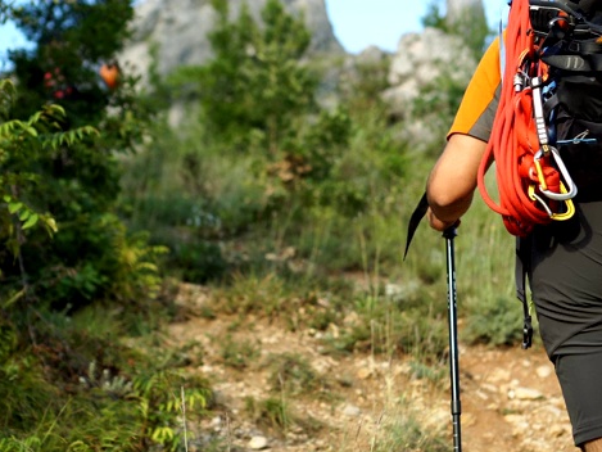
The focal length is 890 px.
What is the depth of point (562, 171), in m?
2.240
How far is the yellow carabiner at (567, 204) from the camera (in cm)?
227.5
